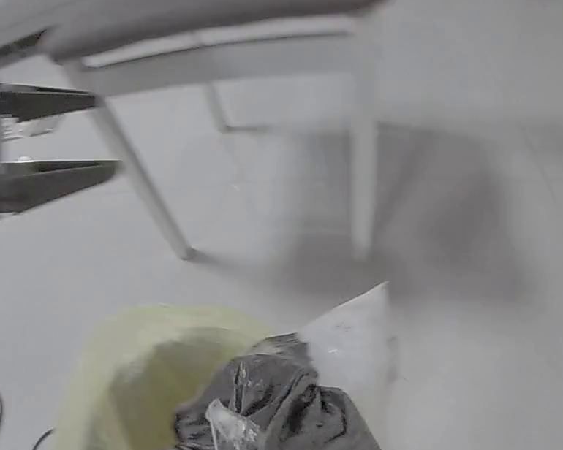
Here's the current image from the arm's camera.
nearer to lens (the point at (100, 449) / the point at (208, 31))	point at (100, 449)
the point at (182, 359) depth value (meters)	0.35
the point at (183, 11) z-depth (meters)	0.33
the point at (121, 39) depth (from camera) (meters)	0.35
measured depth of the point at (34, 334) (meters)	0.65
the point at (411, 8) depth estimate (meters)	1.24
